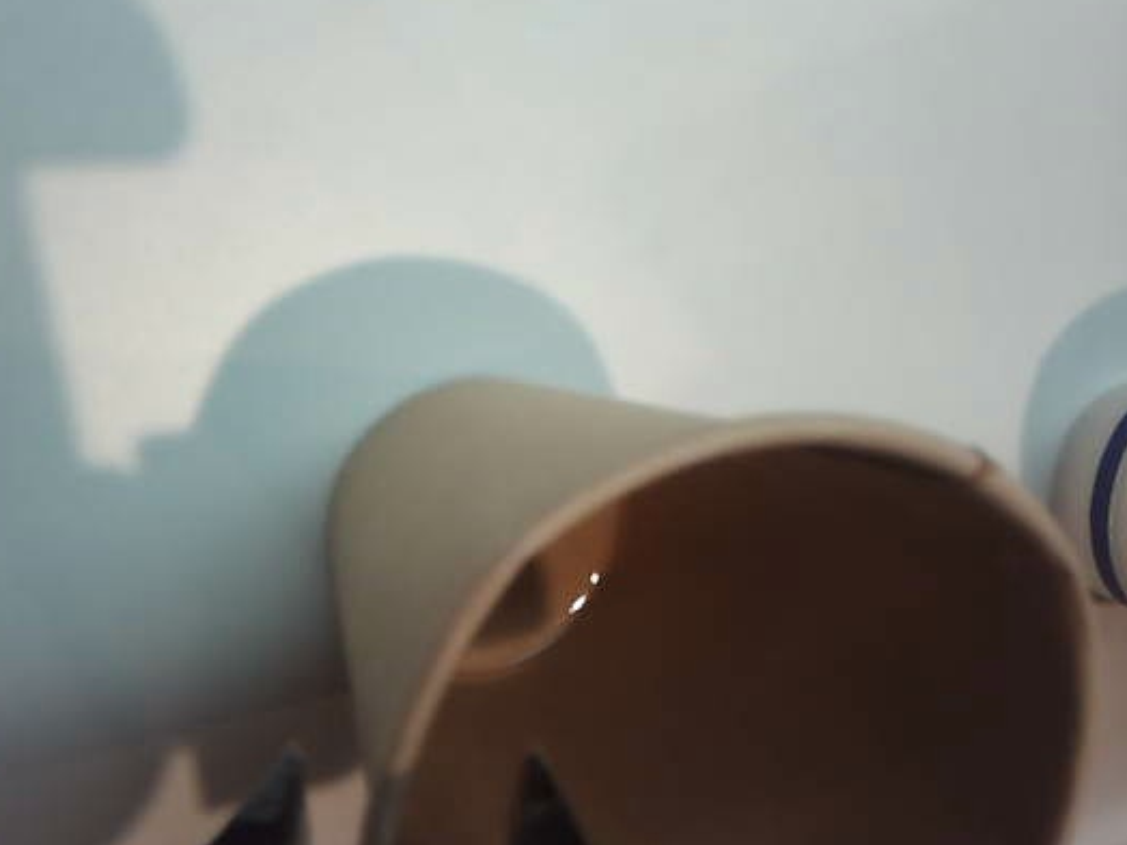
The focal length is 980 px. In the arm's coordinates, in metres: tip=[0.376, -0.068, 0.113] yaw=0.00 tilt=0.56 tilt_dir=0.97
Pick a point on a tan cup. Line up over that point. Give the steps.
Tan cup: pixel (783, 647)
Spot straight below the gripper: (299, 595)
Offset right in the picture ~ 0.062 m
Offset up in the picture ~ 0.002 m
Picture right, in the arm's axes = (cos(yaw), sin(yaw)) = (cos(0.00), sin(0.00)) = (1.000, 0.000)
Picture up, in the arm's axes = (-sin(yaw), cos(yaw)) = (0.000, 1.000)
Move = offset right * picture right + offset up * picture up = 0.062 * (1.000, 0.000) + 0.002 * (0.000, 1.000) = (0.062, 0.002) m
Goal = tip + move = (0.376, -0.068) + (0.062, 0.002) = (0.438, -0.066) m
Distance to move = sqrt(0.062**2 + 0.002**2) = 0.062 m
Lined up before the move (within 0.02 m)? 0.062 >= 0.02, so no
